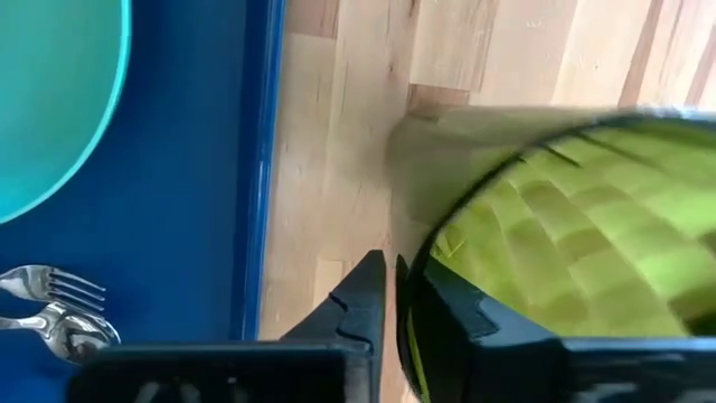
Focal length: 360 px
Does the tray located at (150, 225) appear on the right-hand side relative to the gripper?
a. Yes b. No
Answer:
b
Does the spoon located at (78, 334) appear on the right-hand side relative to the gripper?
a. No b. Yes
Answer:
a
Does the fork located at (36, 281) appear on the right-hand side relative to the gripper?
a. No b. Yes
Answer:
a
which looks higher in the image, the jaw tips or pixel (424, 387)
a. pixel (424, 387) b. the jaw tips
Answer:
b
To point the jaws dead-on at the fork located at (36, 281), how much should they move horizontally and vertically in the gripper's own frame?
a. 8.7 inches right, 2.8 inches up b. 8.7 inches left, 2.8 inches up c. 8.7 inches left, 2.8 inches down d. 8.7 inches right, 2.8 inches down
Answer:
c
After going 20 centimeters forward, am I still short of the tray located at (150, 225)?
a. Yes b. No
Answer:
b
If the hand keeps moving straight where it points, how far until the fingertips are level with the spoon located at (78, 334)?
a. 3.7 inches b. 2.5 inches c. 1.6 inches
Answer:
a
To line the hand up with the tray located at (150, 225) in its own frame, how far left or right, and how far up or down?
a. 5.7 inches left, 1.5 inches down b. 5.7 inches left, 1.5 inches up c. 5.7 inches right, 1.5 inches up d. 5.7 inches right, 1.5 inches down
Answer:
a
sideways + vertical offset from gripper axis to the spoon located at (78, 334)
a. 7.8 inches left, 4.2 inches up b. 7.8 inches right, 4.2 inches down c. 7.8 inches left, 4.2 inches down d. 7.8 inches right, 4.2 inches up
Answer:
c
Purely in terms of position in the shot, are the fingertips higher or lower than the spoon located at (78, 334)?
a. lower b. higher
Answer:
b
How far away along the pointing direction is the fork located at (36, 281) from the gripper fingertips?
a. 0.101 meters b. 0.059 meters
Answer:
a
